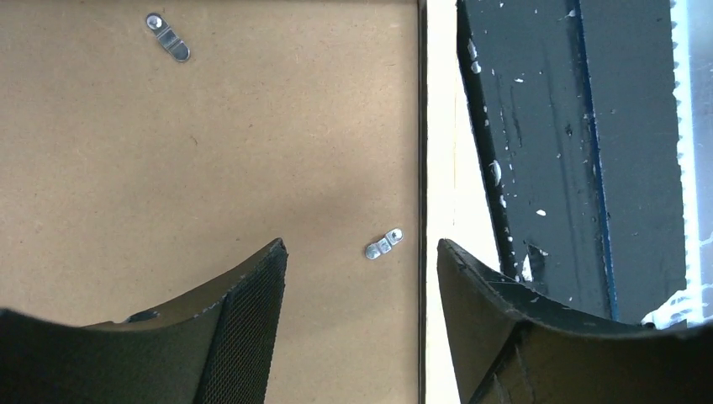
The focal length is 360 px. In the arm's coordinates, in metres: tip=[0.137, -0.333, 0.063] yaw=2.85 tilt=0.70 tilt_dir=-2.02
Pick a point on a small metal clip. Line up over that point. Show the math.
Small metal clip: at (383, 244)
Going straight down, the gripper lands at: (351, 222)
Gap right in the picture ≈ 0.019 m
Gap up in the picture ≈ -0.013 m
Picture right, in the arm's axes = (cos(yaw), sin(yaw)) = (cos(2.85), sin(2.85)) = (-0.958, 0.287)
Picture up, in the arm's axes = (-sin(yaw), cos(yaw)) = (-0.287, -0.958)
Move = gap right × picture right + gap up × picture up = 0.019 × (-0.958, 0.287) + (-0.013) × (-0.287, -0.958) = (-0.014, 0.018) m
Goal = tip + move = (0.137, -0.333) + (-0.014, 0.018) = (0.123, -0.315) m
Length of the move = √((-0.014)² + 0.018²) = 0.023 m
Lined up already (within 0.02 m)? 0.023 ≥ 0.02, so no
